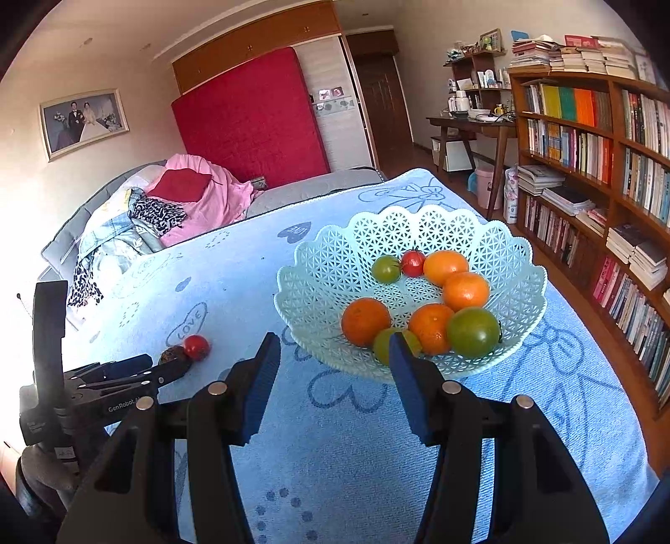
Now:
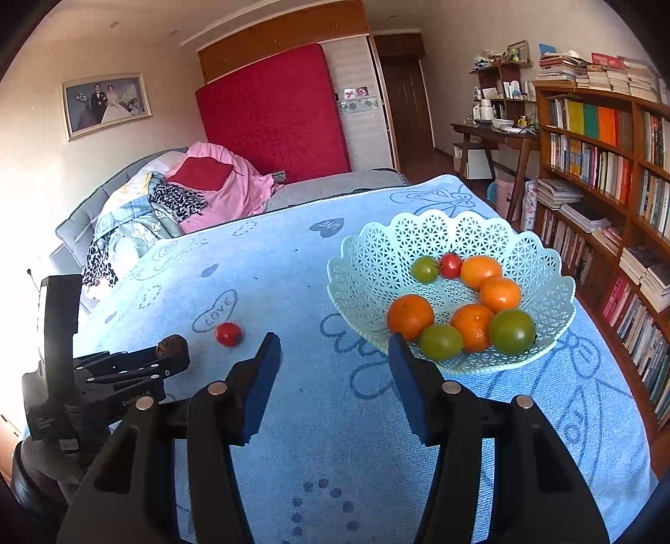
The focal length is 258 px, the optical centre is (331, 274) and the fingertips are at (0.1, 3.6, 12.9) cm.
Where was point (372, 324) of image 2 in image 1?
[327, 331]
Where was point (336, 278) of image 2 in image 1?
[287, 286]
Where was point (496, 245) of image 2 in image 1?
[462, 237]
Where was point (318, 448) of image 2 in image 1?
[278, 458]
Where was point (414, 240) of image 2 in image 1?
[375, 239]
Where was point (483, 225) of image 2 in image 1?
[447, 218]
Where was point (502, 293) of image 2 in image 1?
[467, 289]
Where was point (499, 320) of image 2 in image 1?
[457, 321]
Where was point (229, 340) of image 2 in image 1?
[196, 354]
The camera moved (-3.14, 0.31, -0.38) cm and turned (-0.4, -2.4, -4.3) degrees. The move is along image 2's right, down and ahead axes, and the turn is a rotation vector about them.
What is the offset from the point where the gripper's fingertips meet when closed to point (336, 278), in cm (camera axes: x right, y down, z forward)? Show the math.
Same point in image 1: (287, 286)
Lens distortion: small
With the camera's turn undone = (287, 286) rotated by (0.4, 2.4, 4.3) degrees = (297, 281)
Shift in x = 297 - 336 = -39 px
Pixels from centre = 297 - 331 = -34 px
Depth = (focal length * move right - pixels from centre * move ahead) / shift = (258 * (-3.14) - (-34) * (-0.38)) / (-39) = (-810.12 - 12.92) / (-39) = -823.04 / (-39) = 21.1 cm
Right of the camera = (x - centre x) * depth / focal length = (336 - 331) * 21.1 / 258 = 0.4 cm
Down from the camera = (y - centre y) * depth / focal length = (278 - 274) * 21.1 / 258 = 0.3 cm
From the fingertips = (right, down, depth) - fingertips = (0.4, 0.3, 21.1) - (0.1, 3.6, 12.9) = (0.3, -3.3, 8.2) cm
Would closing now pinch that exact spot? no
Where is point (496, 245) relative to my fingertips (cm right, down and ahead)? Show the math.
Same point in image 1: (462, 237)
Lens distortion: too large to triangulate
Estimated depth ~ 23.9 cm
Right of the camera ~ 18.0 cm
Down from the camera ~ -3.2 cm
From the fingertips = (right, down, depth) - fingertips = (18.0, -3.2, 23.9) - (0.1, 3.6, 12.9) = (17.9, -6.8, 11.0) cm
Would closing now pinch that exact spot? no
